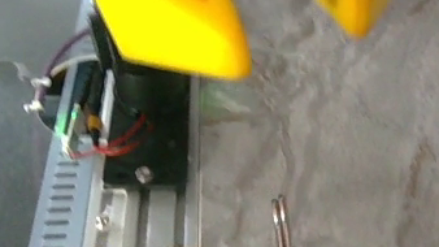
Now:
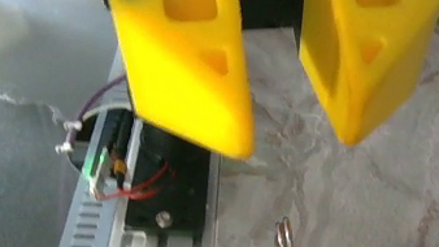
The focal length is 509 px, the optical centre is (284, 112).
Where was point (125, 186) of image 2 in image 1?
[101, 143]
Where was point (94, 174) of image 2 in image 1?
[67, 133]
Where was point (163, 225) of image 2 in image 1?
[143, 181]
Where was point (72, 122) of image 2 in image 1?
[40, 79]
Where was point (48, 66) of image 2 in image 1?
[10, 20]
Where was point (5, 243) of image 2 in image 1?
out of view
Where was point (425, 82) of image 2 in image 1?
[413, 12]
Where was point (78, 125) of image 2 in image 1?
[47, 81]
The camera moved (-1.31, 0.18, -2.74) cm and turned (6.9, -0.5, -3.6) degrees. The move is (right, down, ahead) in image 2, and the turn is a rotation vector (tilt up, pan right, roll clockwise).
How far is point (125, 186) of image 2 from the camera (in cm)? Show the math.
In image 1: (101, 143)
Lens distortion: small
With the camera's turn undone = (101, 143) rotated by (-6.9, 0.5, 3.6) degrees = (100, 193)
Shift in x = 100 - 125 = -25 px
Pixels from centre = 100 - 284 = -184 px
Depth = (focal length * move right - pixels from centre * move ahead) / shift = (509 * (-1.31) - (-184) * (-2.74)) / (-25) = (-666.79 - 504.16) / (-25) = -1170.95 / (-25) = 46.8 cm
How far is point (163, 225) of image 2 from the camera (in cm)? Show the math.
In image 1: (143, 181)
Lens distortion: small
With the camera's turn undone = (143, 181) rotated by (-6.9, 0.5, 3.6) degrees = (139, 235)
Shift in x = 139 - 163 = -24 px
Pixels from centre = 139 - 284 = -145 px
Depth = (focal length * move right - pixels from centre * move ahead) / shift = (509 * (-1.31) - (-145) * (-2.74)) / (-24) = (-666.79 - 397.3) / (-24) = -1064.09 / (-24) = 44.3 cm
